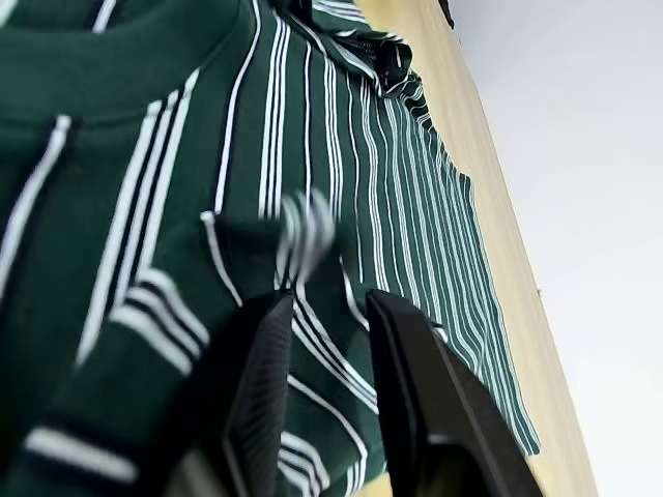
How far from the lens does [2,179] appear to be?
0.066m

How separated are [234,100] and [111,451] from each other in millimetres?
112

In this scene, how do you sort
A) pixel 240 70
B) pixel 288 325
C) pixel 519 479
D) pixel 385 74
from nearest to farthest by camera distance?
pixel 519 479 → pixel 288 325 → pixel 240 70 → pixel 385 74

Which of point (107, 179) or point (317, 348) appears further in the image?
point (317, 348)

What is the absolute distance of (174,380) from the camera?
0.236 ft

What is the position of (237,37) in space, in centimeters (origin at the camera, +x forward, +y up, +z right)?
(14.6, 10.7, -4.4)

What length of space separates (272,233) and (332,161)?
2.70 inches

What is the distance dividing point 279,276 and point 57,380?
0.205 ft

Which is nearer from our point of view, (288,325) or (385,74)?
(288,325)

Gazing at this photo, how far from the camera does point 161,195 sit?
86 mm

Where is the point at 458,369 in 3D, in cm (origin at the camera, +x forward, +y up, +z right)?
(6.4, -2.1, 2.6)

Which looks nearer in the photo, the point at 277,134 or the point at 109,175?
the point at 109,175

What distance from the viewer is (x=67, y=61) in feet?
0.250

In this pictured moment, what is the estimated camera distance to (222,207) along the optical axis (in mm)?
98

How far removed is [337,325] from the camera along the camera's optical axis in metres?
0.121

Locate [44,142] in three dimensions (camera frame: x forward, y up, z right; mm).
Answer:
(68, 27, -63)

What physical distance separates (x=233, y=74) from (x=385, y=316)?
0.363 feet

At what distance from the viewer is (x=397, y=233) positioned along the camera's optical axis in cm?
22.1

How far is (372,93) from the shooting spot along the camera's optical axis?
0.258 metres

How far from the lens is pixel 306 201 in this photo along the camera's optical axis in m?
0.131

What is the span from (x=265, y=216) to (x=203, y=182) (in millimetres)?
23

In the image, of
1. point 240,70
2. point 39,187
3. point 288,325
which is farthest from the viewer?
point 240,70
